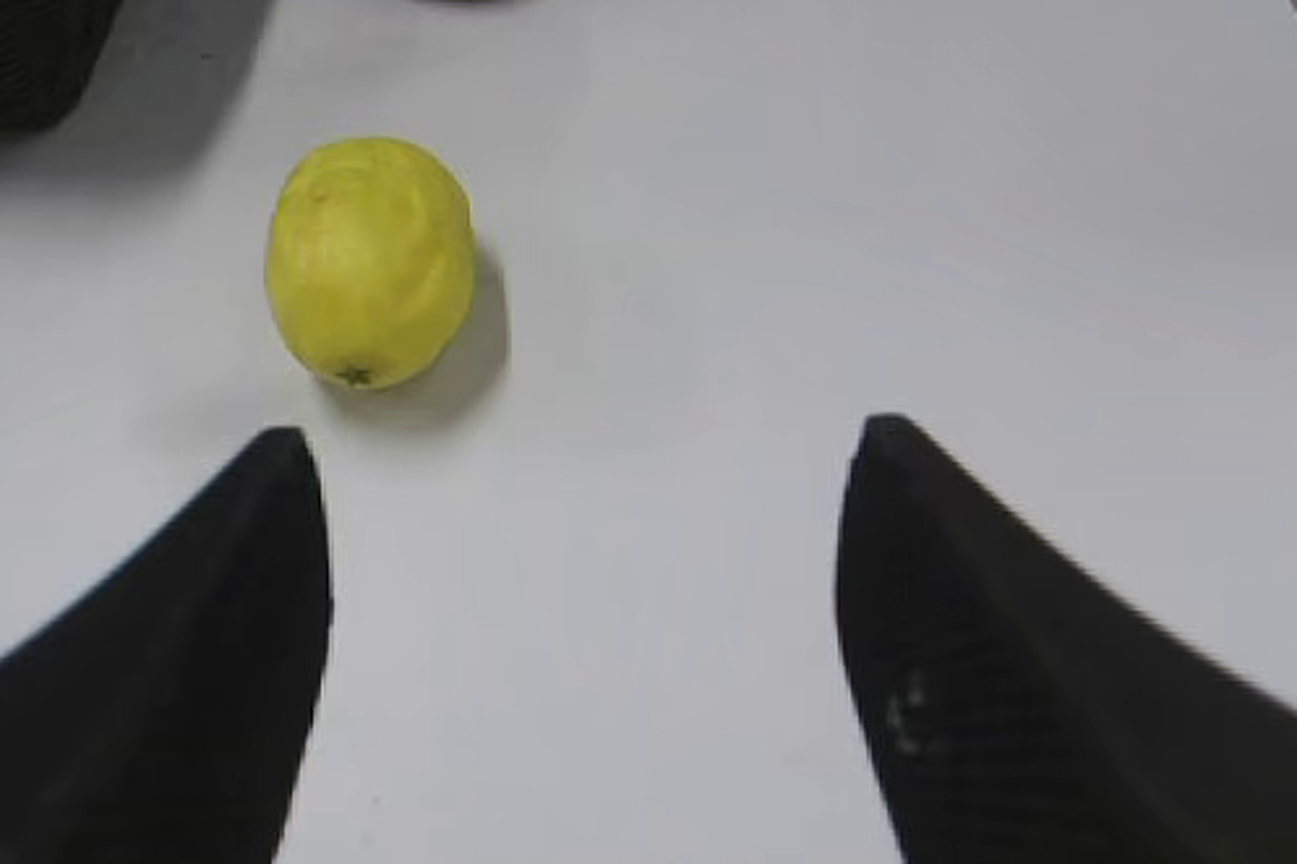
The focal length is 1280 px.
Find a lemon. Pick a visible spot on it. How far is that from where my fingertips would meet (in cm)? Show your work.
Where the fingertips would meet: at (591, 531), depth: about 12.1 cm
Lemon: at (374, 244), depth: about 33.1 cm
Ahead = object depth - fingertip depth = 33.1 - 12.1 = 21.0 cm
Right of the fingertips: about -5.8 cm
Down from the fingertips: about -3.0 cm
Total distance = sqrt(ahead^2 + right^2 + down^2) = sqrt(21.0^2 + (-5.8)^2 + (-3.0)^2) = 22.0 cm
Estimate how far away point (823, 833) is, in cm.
30.3
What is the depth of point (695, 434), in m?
0.365
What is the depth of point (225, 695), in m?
0.092
